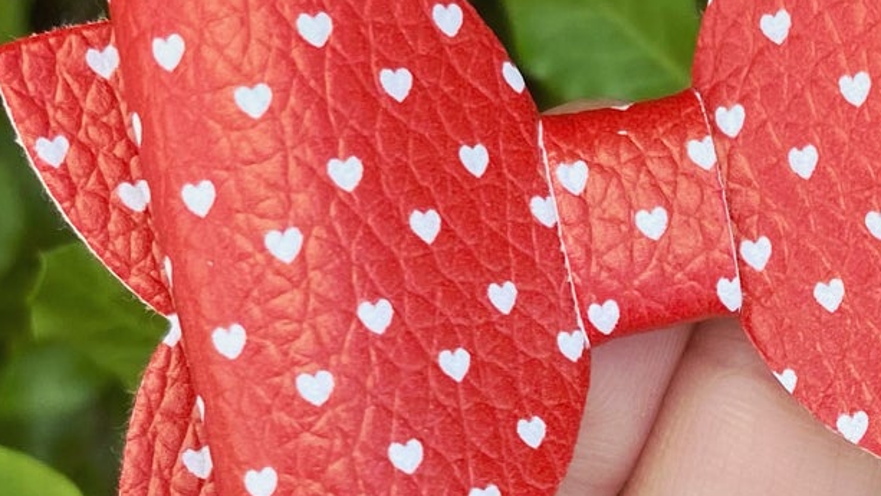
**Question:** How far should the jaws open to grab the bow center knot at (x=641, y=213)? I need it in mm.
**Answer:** about 17 millimetres

